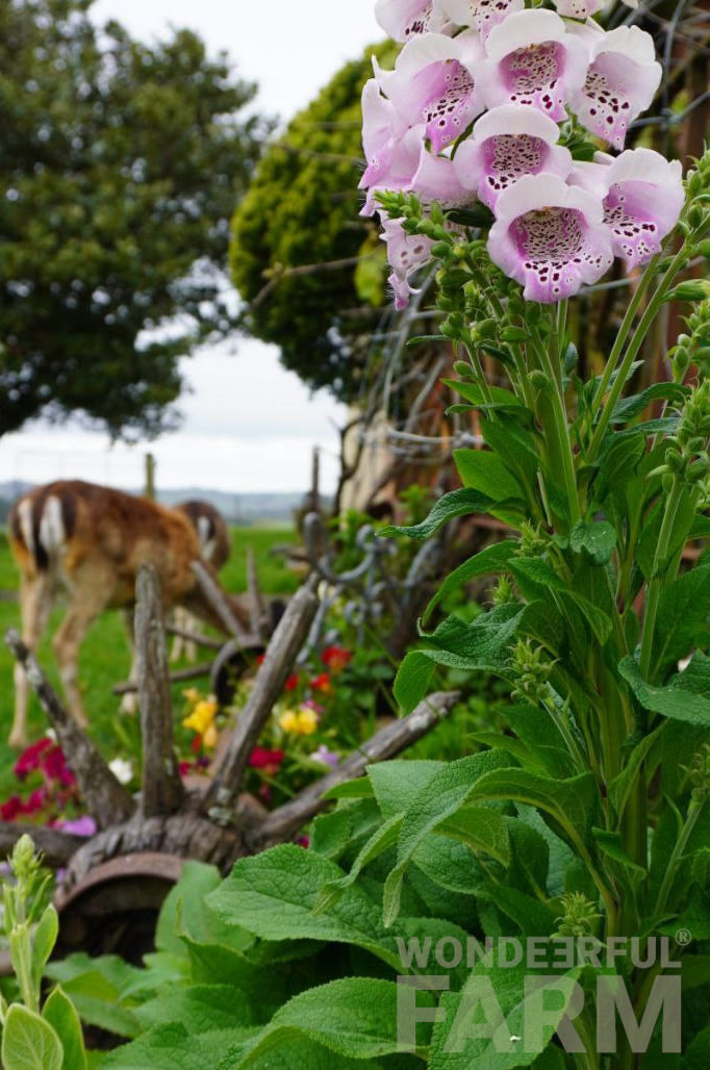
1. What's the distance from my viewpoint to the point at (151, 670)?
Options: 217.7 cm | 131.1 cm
217.7 cm
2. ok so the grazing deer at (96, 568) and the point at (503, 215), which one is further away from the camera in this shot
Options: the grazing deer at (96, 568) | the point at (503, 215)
the grazing deer at (96, 568)
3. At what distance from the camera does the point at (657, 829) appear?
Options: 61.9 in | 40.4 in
61.9 in
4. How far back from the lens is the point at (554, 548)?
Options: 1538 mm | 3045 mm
1538 mm
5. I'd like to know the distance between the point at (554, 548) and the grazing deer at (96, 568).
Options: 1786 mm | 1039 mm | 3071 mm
3071 mm
